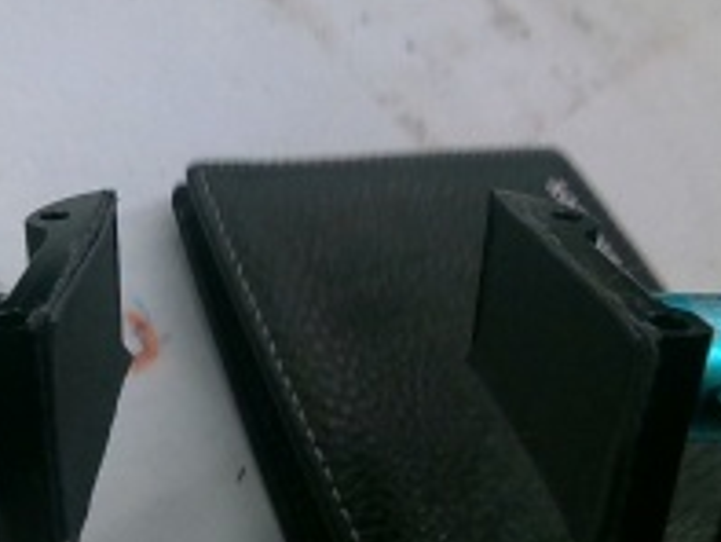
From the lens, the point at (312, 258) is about 14.7 cm away.
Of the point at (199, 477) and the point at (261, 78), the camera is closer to the point at (199, 477).
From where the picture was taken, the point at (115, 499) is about 11.7 cm away.
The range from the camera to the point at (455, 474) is 12.2 cm.
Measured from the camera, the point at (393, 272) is 15.2 cm away.
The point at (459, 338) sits 14.6 cm from the camera.
